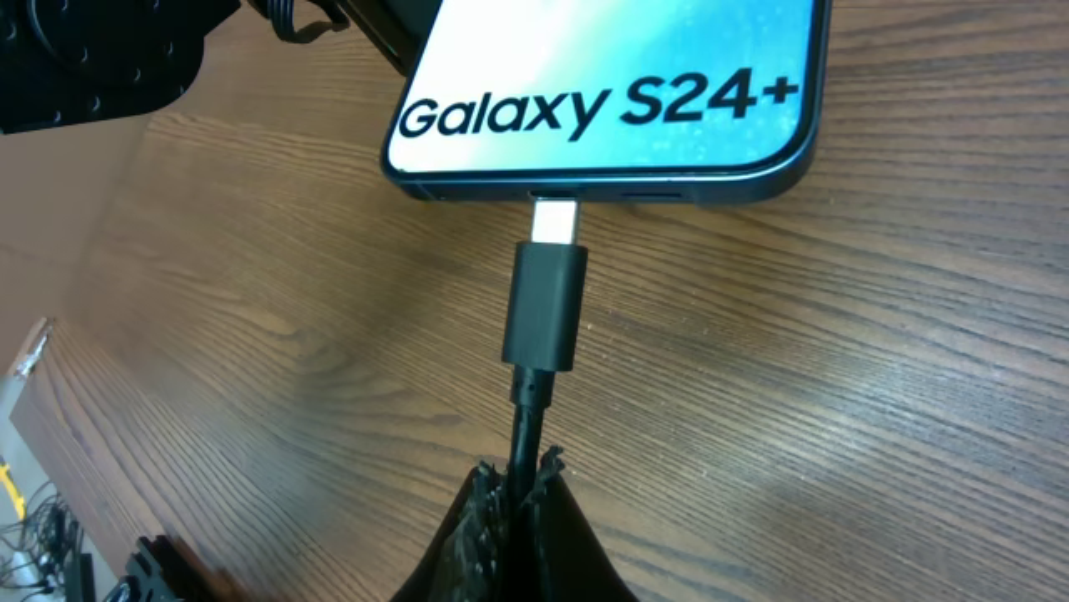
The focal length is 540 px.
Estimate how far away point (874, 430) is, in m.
0.231
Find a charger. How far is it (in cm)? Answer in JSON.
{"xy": [547, 310], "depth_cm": 8.9}
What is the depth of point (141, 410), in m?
0.529
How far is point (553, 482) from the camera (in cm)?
8.4
